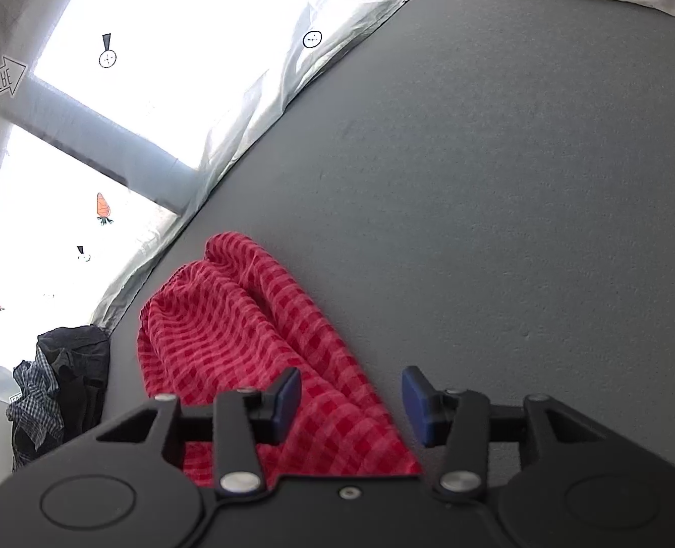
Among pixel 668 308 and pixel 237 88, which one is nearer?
pixel 668 308

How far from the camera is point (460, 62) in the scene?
258 millimetres

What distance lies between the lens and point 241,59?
1.395 ft

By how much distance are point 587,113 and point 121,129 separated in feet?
1.76

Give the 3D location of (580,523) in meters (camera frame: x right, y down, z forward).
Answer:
(0.036, 0.037, 0.038)

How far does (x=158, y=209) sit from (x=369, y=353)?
0.49 m

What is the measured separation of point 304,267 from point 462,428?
223 mm

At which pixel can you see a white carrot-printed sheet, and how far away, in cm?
(256,98), 46.4 cm

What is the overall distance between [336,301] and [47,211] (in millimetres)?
570

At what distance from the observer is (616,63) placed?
15.6 cm

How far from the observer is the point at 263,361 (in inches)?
8.40

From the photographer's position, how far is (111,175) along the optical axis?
1.595 feet

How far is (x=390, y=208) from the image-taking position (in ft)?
0.81

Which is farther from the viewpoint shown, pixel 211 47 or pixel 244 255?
pixel 211 47

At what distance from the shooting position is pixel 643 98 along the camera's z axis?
13.8 centimetres

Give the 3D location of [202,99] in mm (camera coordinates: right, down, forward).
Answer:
(-187, -238, 451)

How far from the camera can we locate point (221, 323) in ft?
0.87

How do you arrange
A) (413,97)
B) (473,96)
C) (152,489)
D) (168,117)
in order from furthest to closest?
(168,117)
(413,97)
(473,96)
(152,489)
